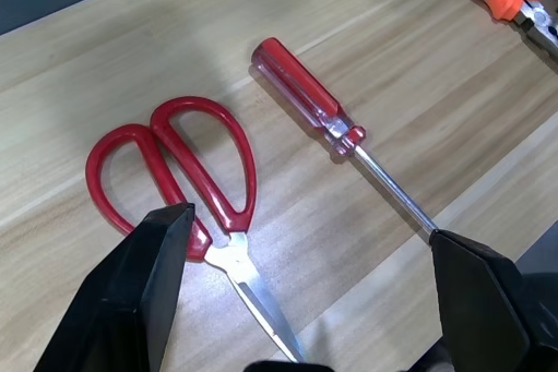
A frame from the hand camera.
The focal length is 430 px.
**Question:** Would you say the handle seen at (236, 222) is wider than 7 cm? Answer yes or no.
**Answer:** no

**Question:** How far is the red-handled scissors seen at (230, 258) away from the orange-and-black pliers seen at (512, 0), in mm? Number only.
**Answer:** 266

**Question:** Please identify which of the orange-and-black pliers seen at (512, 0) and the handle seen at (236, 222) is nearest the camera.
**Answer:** handle

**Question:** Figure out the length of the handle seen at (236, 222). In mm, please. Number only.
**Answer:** 79

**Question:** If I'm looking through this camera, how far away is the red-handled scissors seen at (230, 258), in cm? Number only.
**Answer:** 22.6

